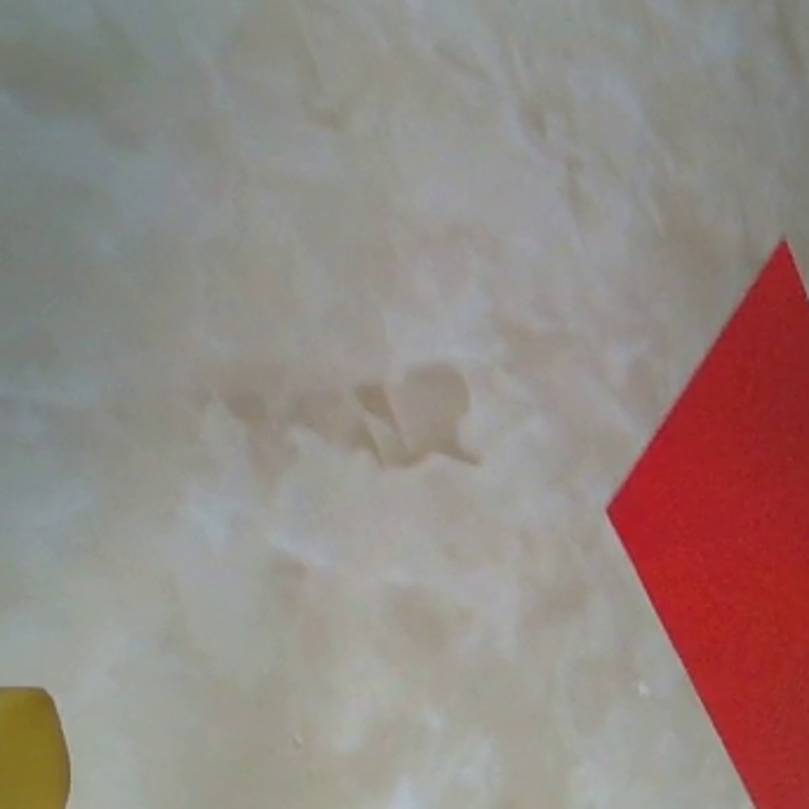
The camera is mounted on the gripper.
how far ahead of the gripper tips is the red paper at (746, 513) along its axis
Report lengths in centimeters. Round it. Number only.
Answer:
24
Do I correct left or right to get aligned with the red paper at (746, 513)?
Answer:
right
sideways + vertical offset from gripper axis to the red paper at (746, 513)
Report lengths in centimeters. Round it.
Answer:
right by 11 / down by 13
